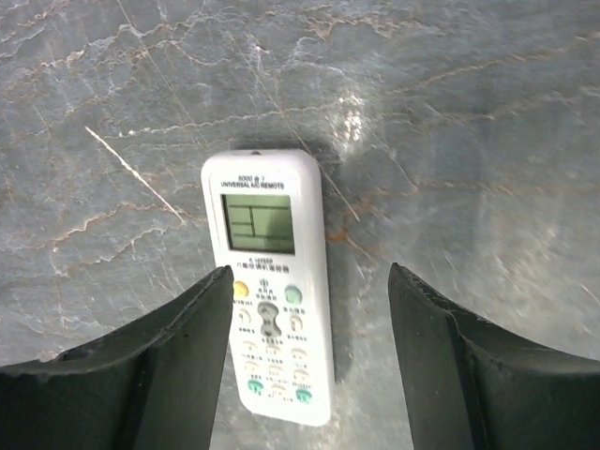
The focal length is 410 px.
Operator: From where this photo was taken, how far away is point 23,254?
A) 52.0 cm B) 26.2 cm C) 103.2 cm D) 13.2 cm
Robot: B)
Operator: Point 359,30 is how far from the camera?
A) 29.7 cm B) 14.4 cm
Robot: B)
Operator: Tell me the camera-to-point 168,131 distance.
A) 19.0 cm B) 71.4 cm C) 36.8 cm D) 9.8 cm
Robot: A)
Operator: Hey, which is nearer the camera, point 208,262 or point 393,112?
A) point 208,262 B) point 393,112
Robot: B)
